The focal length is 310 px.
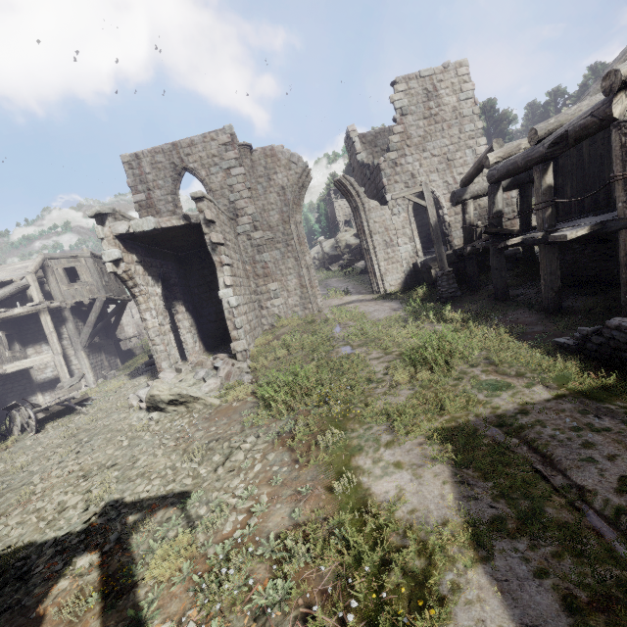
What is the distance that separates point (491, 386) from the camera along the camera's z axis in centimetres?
575

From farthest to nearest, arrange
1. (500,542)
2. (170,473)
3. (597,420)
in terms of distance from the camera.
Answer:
(170,473) → (597,420) → (500,542)

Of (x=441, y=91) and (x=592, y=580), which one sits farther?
(x=441, y=91)

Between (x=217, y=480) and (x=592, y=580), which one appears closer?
(x=592, y=580)

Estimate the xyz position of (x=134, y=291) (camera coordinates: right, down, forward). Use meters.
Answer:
(-6.66, -0.82, 11.67)

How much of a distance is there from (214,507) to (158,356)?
8874 millimetres

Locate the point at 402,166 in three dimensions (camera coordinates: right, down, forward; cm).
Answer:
(483, -804, 1709)

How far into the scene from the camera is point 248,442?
248 inches

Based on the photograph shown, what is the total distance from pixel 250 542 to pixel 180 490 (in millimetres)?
2059

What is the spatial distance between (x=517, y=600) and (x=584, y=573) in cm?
63

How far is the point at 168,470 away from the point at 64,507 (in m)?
1.97

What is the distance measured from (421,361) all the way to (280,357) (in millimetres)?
4962

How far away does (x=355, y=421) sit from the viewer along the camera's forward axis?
19.3 ft

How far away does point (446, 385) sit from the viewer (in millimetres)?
6246

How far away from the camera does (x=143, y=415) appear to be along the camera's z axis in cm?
930

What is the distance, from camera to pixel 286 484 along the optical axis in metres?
4.82

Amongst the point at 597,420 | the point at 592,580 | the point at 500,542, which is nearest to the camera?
the point at 592,580

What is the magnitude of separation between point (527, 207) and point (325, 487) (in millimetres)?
13534

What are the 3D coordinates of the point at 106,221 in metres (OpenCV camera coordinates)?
(-7.24, -3.20, 10.96)

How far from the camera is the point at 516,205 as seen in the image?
18594 mm

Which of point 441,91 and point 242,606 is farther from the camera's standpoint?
point 441,91

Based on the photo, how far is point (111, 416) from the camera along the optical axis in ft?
34.6

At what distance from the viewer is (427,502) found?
3678mm
